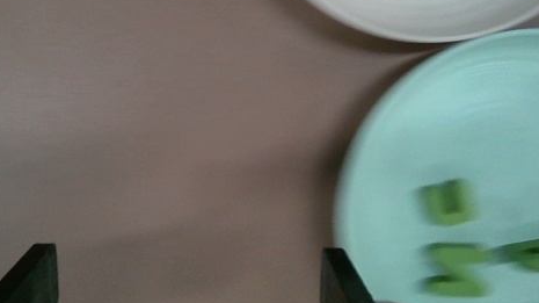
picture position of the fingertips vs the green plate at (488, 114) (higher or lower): Lower.
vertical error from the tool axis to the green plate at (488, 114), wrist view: 0.045 metres up.
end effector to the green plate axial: 0.096 metres.
